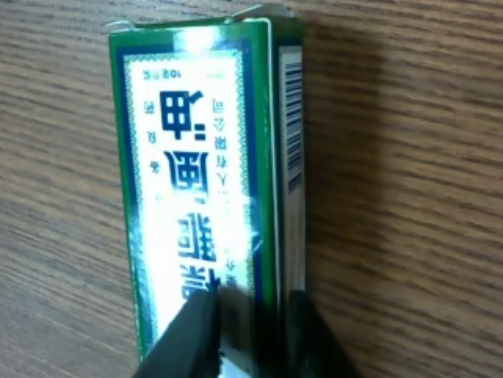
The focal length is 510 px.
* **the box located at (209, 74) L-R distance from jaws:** 0.007 meters to the left.
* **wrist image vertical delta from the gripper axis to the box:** 0.044 meters up.
